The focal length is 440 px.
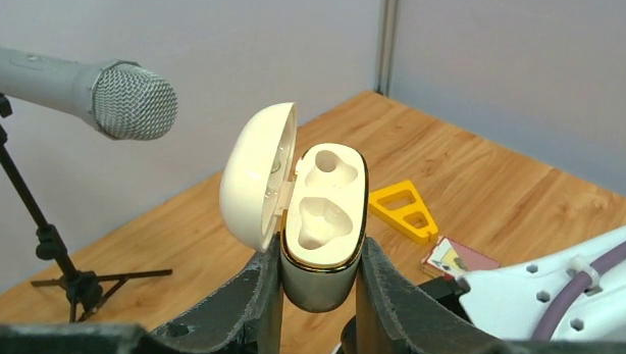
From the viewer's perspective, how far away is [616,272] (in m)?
0.207

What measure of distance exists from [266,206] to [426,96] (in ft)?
3.134

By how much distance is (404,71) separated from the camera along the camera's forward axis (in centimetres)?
101.8

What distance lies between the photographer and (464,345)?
2.64 inches

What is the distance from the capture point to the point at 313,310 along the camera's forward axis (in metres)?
0.122

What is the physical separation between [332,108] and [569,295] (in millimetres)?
808

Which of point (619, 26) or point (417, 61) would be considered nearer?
point (619, 26)

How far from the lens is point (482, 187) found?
0.763 metres

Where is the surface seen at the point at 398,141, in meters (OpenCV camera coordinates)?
(0.170, -0.071, 0.878)

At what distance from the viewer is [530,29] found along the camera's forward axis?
2.570 feet

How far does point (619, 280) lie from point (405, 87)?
0.877m

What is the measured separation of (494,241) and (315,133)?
0.409 meters

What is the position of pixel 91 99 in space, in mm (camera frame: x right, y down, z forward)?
(-129, -45, 261)

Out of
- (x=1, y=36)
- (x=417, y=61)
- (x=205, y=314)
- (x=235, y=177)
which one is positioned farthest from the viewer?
(x=417, y=61)

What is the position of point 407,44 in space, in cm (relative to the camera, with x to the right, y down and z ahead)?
(20.9, -29.3, 97.9)

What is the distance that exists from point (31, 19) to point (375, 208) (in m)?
0.516

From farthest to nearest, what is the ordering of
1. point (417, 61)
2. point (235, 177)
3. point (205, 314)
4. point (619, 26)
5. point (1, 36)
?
point (417, 61) > point (619, 26) > point (1, 36) > point (235, 177) > point (205, 314)

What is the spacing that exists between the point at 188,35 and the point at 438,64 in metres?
0.540

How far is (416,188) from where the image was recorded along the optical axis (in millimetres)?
763

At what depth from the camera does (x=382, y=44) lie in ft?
3.295

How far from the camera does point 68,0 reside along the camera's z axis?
0.524 metres

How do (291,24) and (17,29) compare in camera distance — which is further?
(291,24)
